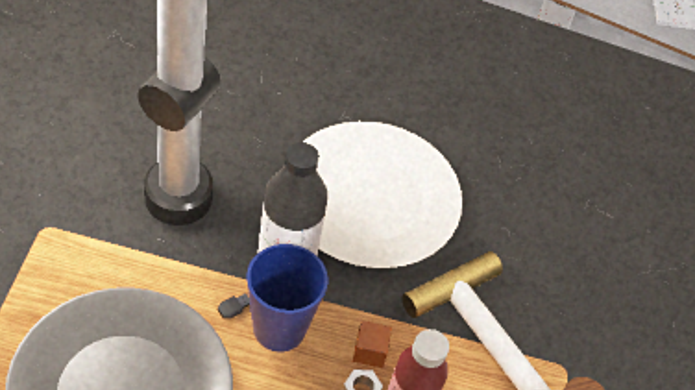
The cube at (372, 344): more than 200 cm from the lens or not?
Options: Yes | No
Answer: No
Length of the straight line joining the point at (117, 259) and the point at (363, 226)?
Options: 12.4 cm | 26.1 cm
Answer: 26.1 cm
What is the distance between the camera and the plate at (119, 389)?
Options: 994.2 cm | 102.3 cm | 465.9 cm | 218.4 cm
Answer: 102.3 cm
